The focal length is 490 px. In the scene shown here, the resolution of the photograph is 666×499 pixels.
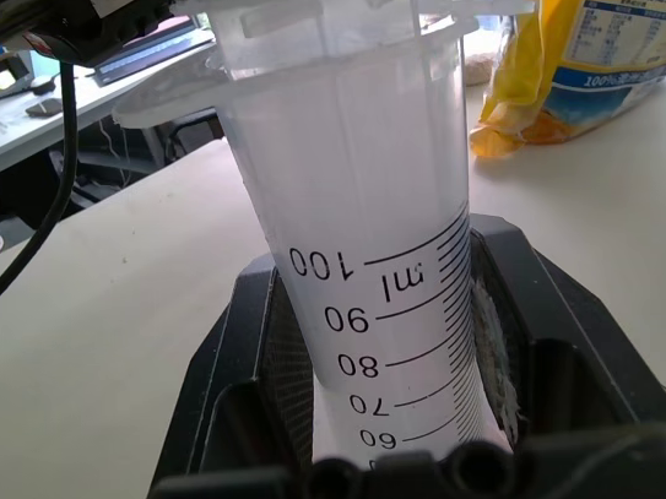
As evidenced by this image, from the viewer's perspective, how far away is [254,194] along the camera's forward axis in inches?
2.69

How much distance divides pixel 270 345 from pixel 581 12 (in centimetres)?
33.4

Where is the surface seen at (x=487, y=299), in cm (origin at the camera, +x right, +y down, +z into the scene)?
(2.3, 0.7, 7.3)

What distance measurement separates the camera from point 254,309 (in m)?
0.070

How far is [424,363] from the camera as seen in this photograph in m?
0.078

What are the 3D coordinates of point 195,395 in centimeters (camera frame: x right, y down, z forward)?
(-1.8, 1.9, 6.3)

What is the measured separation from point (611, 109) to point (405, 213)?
36.5 centimetres

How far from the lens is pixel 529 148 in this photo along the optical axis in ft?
1.252

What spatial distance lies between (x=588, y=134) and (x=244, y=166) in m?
0.390

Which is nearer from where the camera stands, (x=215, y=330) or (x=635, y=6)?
(x=215, y=330)

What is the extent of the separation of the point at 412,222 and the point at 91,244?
384mm

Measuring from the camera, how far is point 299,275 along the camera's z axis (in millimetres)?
71

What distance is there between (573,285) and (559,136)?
34.8cm

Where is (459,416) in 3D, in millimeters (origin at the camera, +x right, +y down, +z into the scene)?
(23, 30, 88)

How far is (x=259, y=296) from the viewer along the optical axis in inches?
2.86

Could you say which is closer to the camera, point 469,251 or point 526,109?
point 469,251

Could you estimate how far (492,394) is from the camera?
7.5cm

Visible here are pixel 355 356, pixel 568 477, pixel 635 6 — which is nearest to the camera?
pixel 568 477

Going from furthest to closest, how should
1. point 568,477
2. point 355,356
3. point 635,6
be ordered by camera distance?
point 635,6
point 355,356
point 568,477

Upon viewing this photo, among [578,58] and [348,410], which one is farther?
[578,58]

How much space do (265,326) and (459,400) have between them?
0.133ft

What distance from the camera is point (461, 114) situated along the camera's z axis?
0.219ft

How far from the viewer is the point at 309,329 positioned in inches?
3.04
